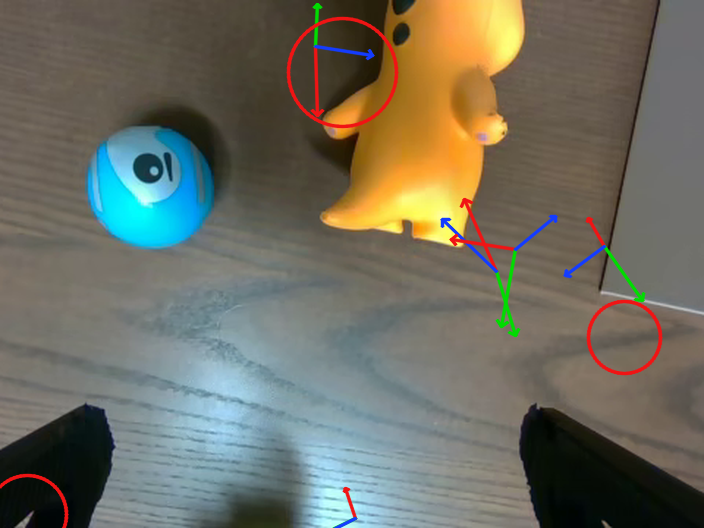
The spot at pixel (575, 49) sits 28.3 cm from the camera.
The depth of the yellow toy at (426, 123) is 21.2 cm.
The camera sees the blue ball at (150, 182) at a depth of 20.1 cm.
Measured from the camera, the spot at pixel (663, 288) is 30.2 cm away.
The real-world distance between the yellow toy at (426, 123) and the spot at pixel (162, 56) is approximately 15.1 cm.
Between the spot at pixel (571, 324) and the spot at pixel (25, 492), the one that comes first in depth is the spot at pixel (25, 492).
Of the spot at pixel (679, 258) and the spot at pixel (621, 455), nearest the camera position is the spot at pixel (621, 455).
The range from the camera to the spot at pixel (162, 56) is 25.2 cm.
